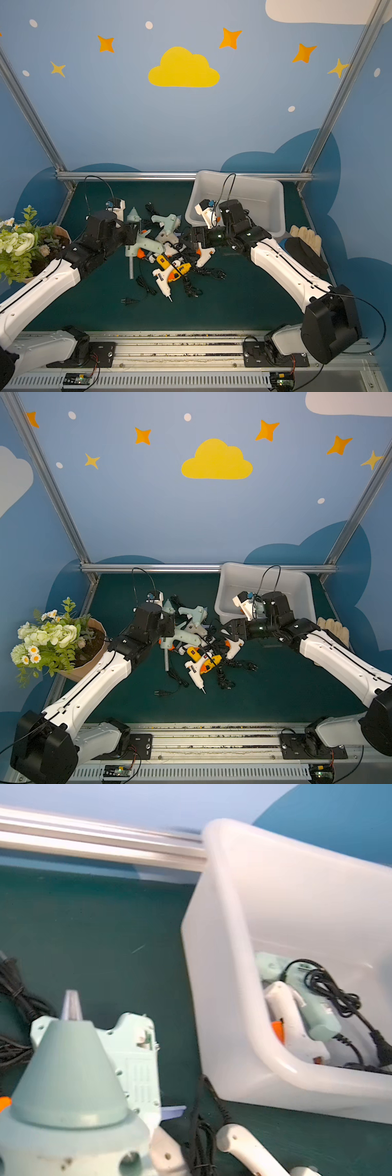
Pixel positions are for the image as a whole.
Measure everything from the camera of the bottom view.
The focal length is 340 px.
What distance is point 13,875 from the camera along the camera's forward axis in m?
0.39

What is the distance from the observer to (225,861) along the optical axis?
378 mm

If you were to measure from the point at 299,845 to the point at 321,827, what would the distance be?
12.3 centimetres

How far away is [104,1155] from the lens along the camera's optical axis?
0.07 m

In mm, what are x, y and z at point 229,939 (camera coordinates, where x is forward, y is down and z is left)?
(325, -31, -23)

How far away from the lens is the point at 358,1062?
19.05 inches

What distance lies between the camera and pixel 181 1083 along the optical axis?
35.7 cm

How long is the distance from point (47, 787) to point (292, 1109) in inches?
16.66

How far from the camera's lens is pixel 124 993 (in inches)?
15.08

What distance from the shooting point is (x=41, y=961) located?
1.149ft

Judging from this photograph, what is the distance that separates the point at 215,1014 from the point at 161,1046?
6.3 centimetres

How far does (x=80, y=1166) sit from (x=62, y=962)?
1.070 feet

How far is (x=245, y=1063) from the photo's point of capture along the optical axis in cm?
31.3

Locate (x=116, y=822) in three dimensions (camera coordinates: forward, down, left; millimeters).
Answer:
(426, -179, 97)

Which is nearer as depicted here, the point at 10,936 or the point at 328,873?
the point at 10,936

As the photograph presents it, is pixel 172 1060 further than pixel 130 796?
No
